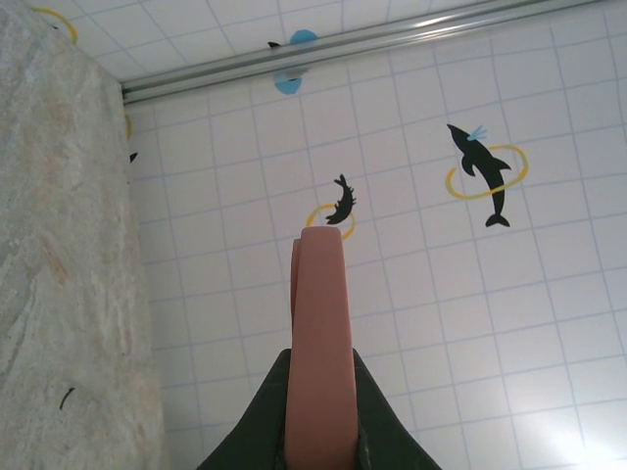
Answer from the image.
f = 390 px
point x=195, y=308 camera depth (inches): 25.3
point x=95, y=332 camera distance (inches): 17.5
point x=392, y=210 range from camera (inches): 24.9
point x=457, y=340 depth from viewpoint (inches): 24.0
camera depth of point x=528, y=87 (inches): 24.8
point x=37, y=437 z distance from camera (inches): 13.5
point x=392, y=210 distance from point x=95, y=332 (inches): 17.9
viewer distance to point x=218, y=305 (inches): 25.2
